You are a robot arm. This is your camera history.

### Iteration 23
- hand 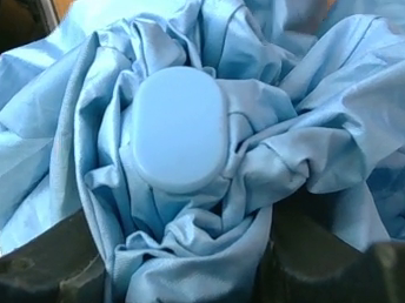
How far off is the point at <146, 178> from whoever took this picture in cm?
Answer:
Approximately 9 cm

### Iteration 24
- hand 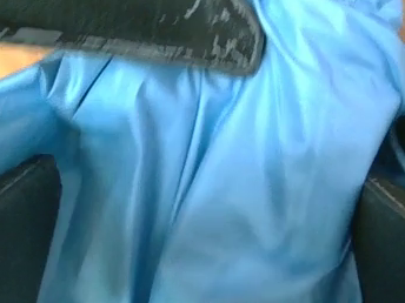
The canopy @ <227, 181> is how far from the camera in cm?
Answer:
Approximately 12 cm
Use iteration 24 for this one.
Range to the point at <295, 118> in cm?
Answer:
Approximately 12 cm
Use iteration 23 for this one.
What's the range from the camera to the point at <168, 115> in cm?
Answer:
Approximately 10 cm
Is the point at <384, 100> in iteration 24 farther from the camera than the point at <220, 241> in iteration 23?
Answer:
Yep
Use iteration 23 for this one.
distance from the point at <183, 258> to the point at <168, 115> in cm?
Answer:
Approximately 3 cm
